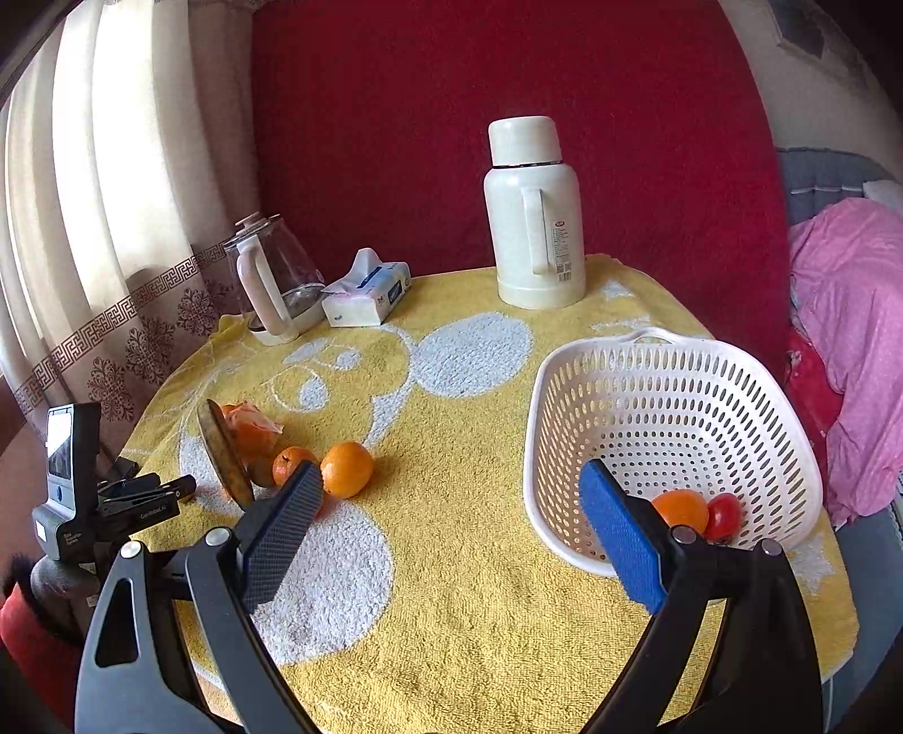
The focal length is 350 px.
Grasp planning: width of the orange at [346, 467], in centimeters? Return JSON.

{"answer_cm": 3.7}

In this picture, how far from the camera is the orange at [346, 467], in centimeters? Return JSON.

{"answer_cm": 23.5}

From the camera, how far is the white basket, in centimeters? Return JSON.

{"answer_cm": 22.0}

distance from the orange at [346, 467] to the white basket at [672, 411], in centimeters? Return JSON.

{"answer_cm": 24.6}

